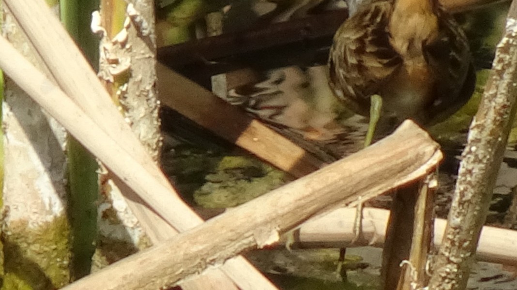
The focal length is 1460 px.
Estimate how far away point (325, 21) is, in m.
1.05
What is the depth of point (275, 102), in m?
0.98
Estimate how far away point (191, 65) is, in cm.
99.3
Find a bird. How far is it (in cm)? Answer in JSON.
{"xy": [395, 45], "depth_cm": 81.6}
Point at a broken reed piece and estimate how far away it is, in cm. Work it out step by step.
Pixel: (232, 124)
Edges: (157, 79), (314, 170)
Size in the image = √((314 − 157)² + (170 − 79)²) = 181 px
Actual size ≈ 10.7 cm
Distance = focal length × actual size ÷ size in the image = 1460 × 10.7 ÷ 181 = 86.3 cm
